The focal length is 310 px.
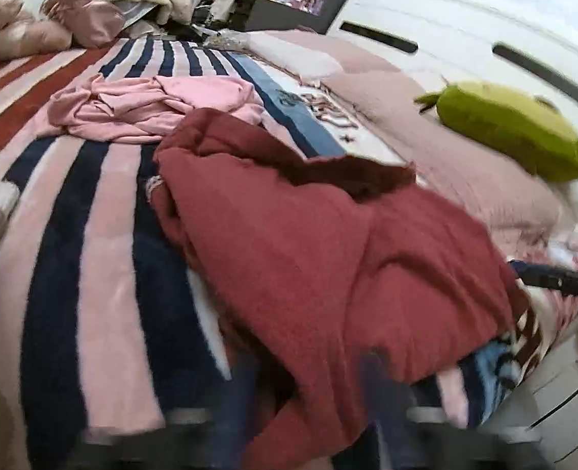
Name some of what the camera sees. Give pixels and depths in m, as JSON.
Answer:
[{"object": "pink garment", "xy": [148, 106], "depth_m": 0.313}, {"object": "green plush toy", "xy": [510, 132], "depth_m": 0.474}, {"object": "striped bed", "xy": [72, 257], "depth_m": 0.160}, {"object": "dark red knit garment", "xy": [311, 257], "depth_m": 0.165}, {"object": "white headboard", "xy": [515, 53], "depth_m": 0.643}]

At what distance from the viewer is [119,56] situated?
0.658 meters

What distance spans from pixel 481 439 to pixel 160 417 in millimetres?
124

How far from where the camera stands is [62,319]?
0.128 m

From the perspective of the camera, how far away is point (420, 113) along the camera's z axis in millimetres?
618

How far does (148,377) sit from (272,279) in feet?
0.250

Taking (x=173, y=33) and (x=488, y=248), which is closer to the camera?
(x=488, y=248)

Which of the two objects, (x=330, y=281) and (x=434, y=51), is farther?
(x=434, y=51)

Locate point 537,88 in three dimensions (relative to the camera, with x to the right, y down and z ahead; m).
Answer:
(0.679, -0.449, 0.603)

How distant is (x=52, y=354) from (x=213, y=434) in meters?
0.105

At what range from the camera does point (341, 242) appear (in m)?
0.190

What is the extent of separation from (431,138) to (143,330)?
54.3 cm

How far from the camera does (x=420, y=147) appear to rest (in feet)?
1.663

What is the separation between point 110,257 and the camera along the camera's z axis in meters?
0.172

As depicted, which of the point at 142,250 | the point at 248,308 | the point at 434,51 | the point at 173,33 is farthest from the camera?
the point at 173,33

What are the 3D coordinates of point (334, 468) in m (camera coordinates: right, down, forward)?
(0.021, 0.113, 0.121)

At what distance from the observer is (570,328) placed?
1.275 feet

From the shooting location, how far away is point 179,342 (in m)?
0.146
